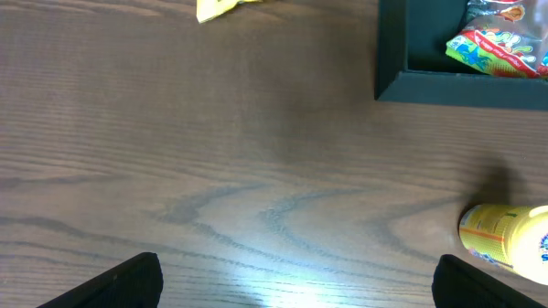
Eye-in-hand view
Operator: How far ahead along the tool axis is the gummy packet near (510, 44) from the TCP (millimetres)? Format: JSON
Robot: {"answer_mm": 219}
Operator: How far ahead along the tool axis is the container near (527, 238) from the TCP (millimetres)? Format: JSON
Robot: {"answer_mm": 98}
Operator: The gummy packet near (510, 44): lateral and vertical shift needed to align the TCP (millimetres)? Format: JSON Count right and down as positive.
Robot: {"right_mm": 197, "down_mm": -53}
Operator: What's the sideways correction so the jaws line up with the container near (527, 238) (millimetres)? Format: JSON Positive means right.
Robot: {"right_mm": 169}
